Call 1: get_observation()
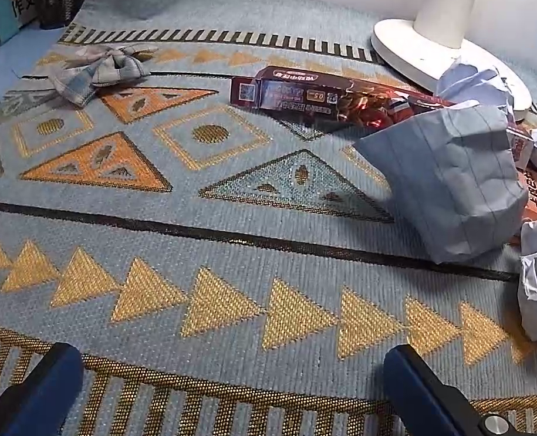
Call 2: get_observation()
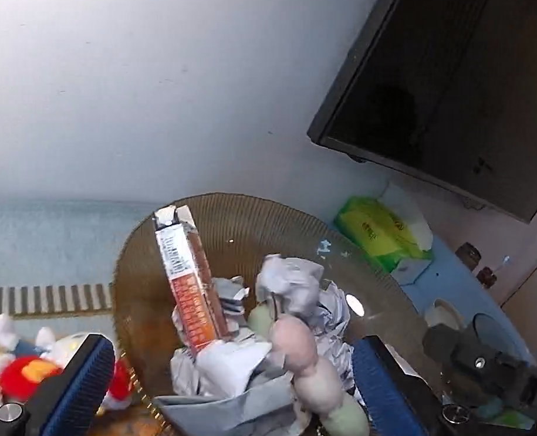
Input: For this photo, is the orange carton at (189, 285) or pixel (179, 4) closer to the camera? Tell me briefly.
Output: The orange carton at (189, 285) sits closer.
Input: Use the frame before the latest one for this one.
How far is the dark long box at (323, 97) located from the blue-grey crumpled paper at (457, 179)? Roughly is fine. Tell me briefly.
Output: Straight line: 4 inches.
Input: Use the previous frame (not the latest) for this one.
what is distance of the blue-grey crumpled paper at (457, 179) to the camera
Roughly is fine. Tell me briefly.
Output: I'd say 5 inches.
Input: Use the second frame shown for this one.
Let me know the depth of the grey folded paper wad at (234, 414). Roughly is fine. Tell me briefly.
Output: Roughly 6 inches.
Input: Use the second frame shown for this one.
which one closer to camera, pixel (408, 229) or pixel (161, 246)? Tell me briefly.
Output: Pixel (161, 246), by the look of it.
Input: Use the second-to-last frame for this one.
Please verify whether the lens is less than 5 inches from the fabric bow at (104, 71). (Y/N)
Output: N
